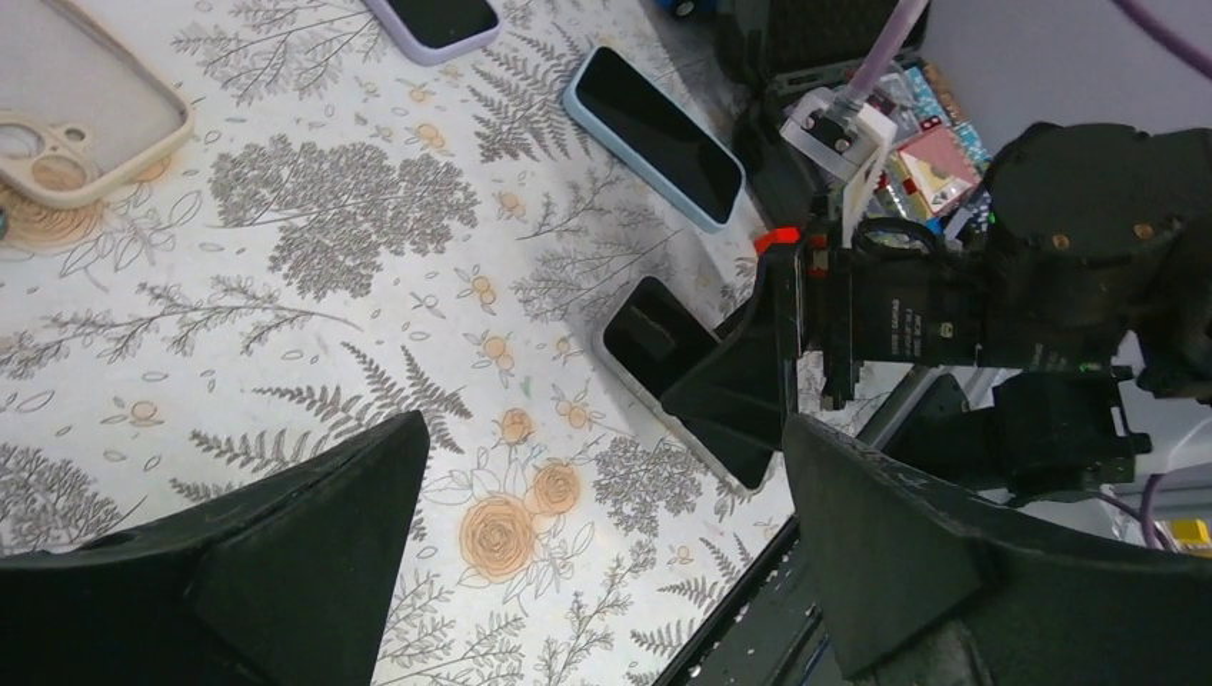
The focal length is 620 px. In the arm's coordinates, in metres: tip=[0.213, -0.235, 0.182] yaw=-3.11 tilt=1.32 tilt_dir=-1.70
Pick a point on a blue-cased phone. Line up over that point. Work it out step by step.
Blue-cased phone: at (659, 136)
Where the gripper would land: (404, 512)
Gap right in the picture ~ 0.142 m
Gap up in the picture ~ 0.273 m
Picture right, in the arm's axes = (cos(yaw), sin(yaw)) = (cos(-3.11), sin(-3.11)) = (-1.000, -0.032)
Picture up, in the arm's axes = (-sin(yaw), cos(yaw)) = (0.032, -1.000)
Move = gap right * picture right + gap up * picture up = 0.142 * (-1.000, -0.032) + 0.273 * (0.032, -1.000) = (-0.133, -0.278) m
New position = tip + move = (0.213, -0.235) + (-0.133, -0.278) = (0.080, -0.513) m
Distance to move = sqrt((-0.133)**2 + (-0.278)**2) = 0.308 m
Already lined up (within 0.02 m)? 0.308 >= 0.02, so no
